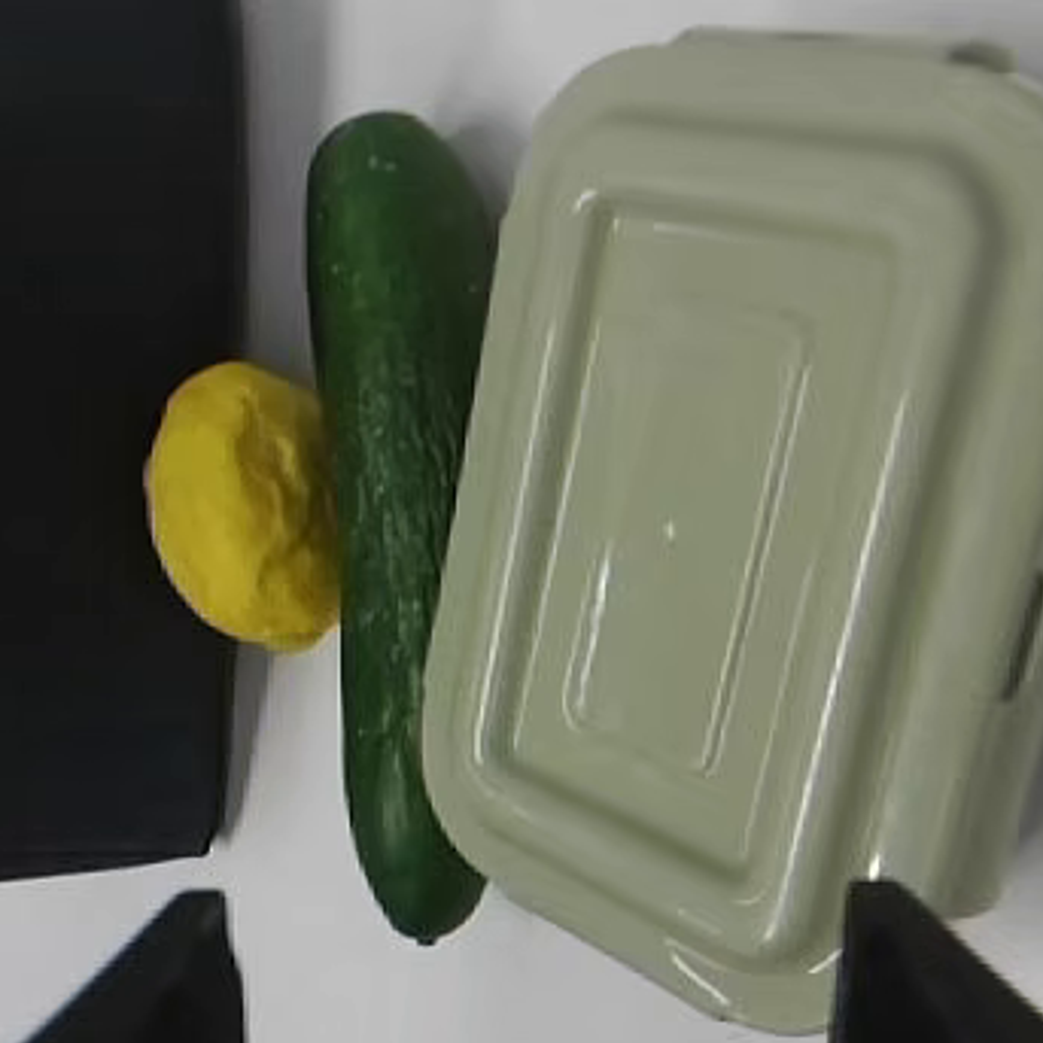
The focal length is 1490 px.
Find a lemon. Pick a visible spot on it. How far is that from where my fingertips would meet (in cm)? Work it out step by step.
Where the fingertips would meet: at (524, 986), depth ≈ 12.1 cm
Lemon: at (238, 469), depth ≈ 32.5 cm
Forward = object depth - fingertip depth = 32.5 - 12.1 = 20.4 cm
Right of the fingertips ≈ -6.4 cm
Down from the fingertips ≈ -7.0 cm
Distance = sqrt(forward^2 + right^2 + down^2) = sqrt(20.4^2 + (-6.4)^2 + (-7.0)^2) = 22.5 cm
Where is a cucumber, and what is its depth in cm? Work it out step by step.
Position in the image: (399, 226)
Edge pixels: (401, 117), (401, 932)
Size in pixels = 932 - 117 = 815 px
Actual size ≈ 16.4 cm
Depth = focal length * actual size / size in pixels = 1490 * 16.4 / 815 = 30.0 cm
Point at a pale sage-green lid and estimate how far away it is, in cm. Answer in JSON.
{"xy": [813, 381], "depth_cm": 20.5}
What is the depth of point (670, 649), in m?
0.224
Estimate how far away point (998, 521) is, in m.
0.188
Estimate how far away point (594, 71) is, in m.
0.229
